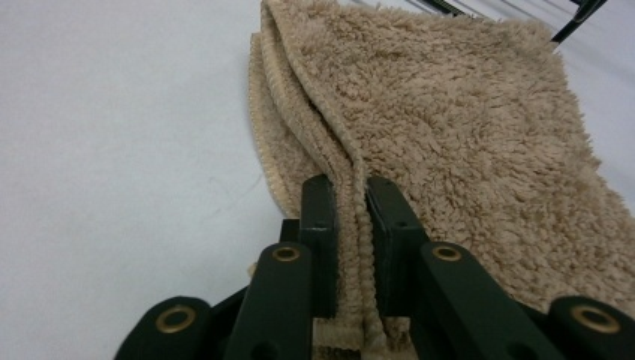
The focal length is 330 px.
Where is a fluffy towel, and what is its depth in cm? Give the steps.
Position in the image: (424, 101)
Edges: (273, 192), (583, 130)
Size in pixels = √((583 - 273)² + (192 - 130)²) = 316 px
Physical size ≈ 10.6 cm
Distance from the camera = focal length × physical size / size in pixels = 330 × 10.6 / 316 = 11.1 cm
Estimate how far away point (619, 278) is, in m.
0.090
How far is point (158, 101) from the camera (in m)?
0.129
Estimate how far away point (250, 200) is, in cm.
11.7
